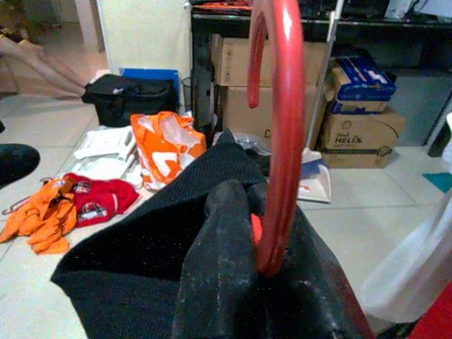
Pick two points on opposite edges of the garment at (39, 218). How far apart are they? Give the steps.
Real size ≈ 25.0 cm
Edge pixels: (32, 249), (50, 180)
Size in the image = √((50 − 32)² + (249 − 180)²) = 71 px
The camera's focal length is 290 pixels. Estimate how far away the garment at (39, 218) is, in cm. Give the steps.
Distance = focal length × real size ÷ size in the image = 290 × 25.0 ÷ 71 = 102.1 cm
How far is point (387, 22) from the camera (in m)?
1.08
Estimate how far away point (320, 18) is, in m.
1.07
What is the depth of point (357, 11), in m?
1.12
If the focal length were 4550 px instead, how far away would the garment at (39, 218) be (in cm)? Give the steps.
Distance = focal length × real size ÷ size in the image = 4550 × 25.0 ÷ 71 = 1602.1 cm
